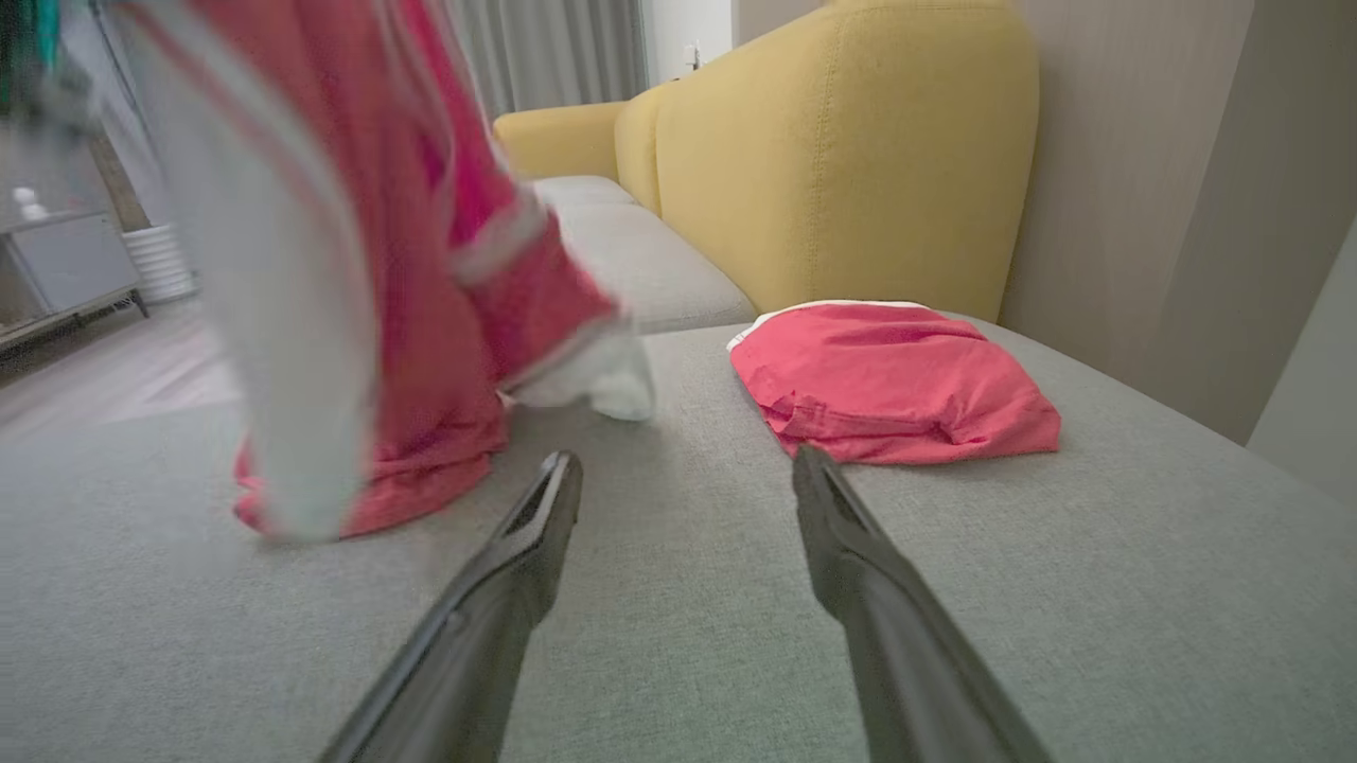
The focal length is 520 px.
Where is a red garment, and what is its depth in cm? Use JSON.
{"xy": [878, 379], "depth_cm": 31.4}
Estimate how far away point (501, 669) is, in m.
0.07
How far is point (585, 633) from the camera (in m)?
0.21
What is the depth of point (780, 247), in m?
0.68
